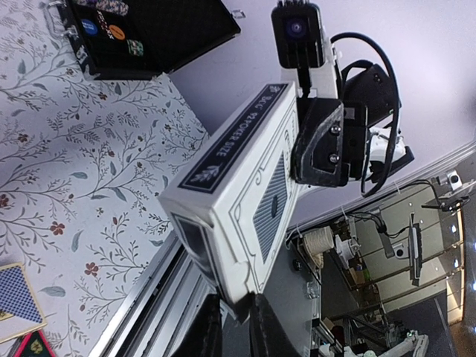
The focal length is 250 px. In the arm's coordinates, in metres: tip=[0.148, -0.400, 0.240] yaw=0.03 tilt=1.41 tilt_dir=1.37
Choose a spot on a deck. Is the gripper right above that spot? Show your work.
Deck: at (238, 193)
Spot straight below the gripper: (55, 324)
Offset right in the image ≈ -0.041 m, ignoring height (the point only appears right of the landing spot because of the viewpoint)
Offset up in the image ≈ 0.013 m
Image right, in the arm's axes = (cos(yaw), sin(yaw)) = (cos(0.03), sin(0.03)) = (1.000, 0.030)
Image up, in the arm's axes = (-sin(yaw), cos(yaw)) = (-0.030, 1.000)
Move = offset right · image right + offset up · image up = -0.041 · (1.000, 0.030) + 0.013 · (-0.030, 1.000) = (-0.041, 0.012) m
Target = tip + move = (0.148, -0.400) + (-0.041, 0.012) = (0.107, -0.388) m
Distance to move = √((-0.041)² + 0.012²) = 0.043 m
Lined up (within 0.02 m)? 0.043 ≥ 0.02, so no
